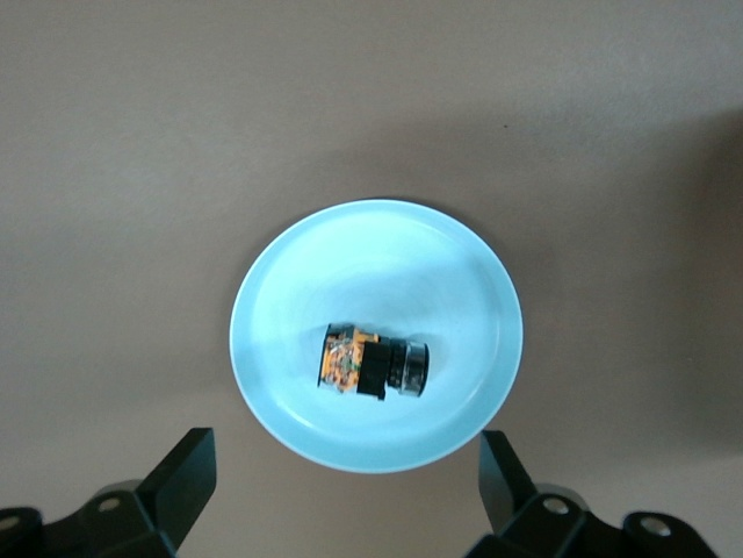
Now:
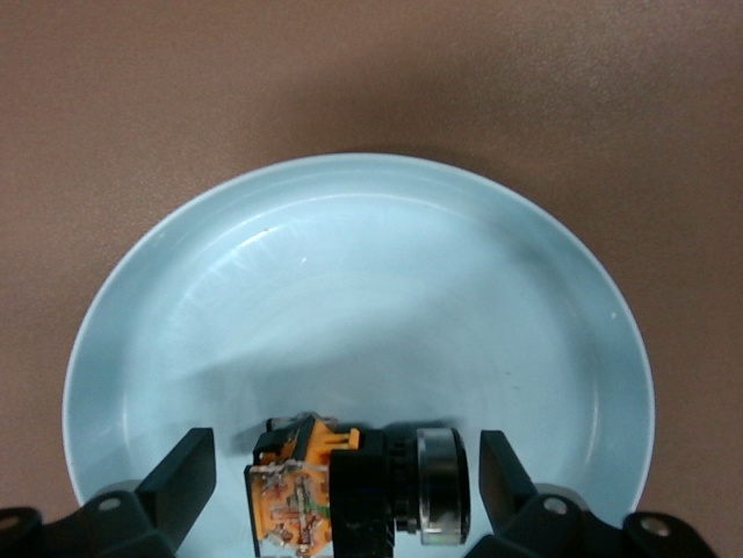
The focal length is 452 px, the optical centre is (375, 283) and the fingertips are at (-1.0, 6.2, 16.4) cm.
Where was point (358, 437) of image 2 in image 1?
[377, 337]
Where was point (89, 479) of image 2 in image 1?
[237, 342]
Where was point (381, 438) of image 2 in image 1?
[389, 341]
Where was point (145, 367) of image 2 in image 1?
[274, 289]
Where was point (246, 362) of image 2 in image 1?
[323, 292]
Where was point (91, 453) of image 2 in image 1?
[239, 329]
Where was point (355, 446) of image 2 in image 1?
[376, 341]
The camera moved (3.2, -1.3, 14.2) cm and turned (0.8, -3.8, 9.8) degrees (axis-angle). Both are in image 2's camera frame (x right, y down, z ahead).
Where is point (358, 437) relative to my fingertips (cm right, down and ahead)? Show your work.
In image 1: (377, 337)
Lens distortion: small
Corrected for the turn = (377, 337) rotated by (-0.8, 3.8, -9.8) degrees = (417, 340)
Shift in y = 340 - 437 = -97 px
Pixels from centre = 340 - 283 = 57 px
Depth = (focal length * move down - pixels from centre * move ahead) / shift = (452 * (-1.3) - 57 * 14.2) / (-97) = (-587.6 - 809.4) / (-97) = -1397 / (-97) = 14.4 cm
Right of the camera = (x - centre x) * depth / focal length = (358 - 375) * 14.4 / 452 = -0.5 cm
Down from the camera = (y - centre y) * depth / focal length = (437 - 283) * 14.4 / 452 = 4.9 cm
Offset = (right, down, depth) - fingertips = (-0.5, 4.9, 14.4) - (-1.0, 6.2, 16.4) = (0.5, -1.3, -2.0) cm
Is that point where the fingertips would close? maybe
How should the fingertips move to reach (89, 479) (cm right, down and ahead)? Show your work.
In image 1: (237, 342)
Lens distortion: small
Corrected for the turn = (237, 342) rotated by (-0.8, 3.8, -9.8) degrees = (281, 367)
Shift in x = 281 - 89 = 192 px
Pixels from centre = 281 - 375 = -94 px
Depth = (focal length * move right - pixels from centre * move ahead) / shift = (452 * 3.2 - (-94) * 14.2) / 192 = (1446.4 - (-1334.8)) / 192 = 2781.2 / 192 = 14.5 cm
Right of the camera ≈ -9.3 cm
Down from the camera ≈ 6.4 cm
Offset = (right, down, depth) - fingertips = (-9.3, 6.4, 14.5) - (-1.0, 6.2, 16.4) = (-8.3, 0.2, -1.9) cm
Is that point where the fingertips would close? no
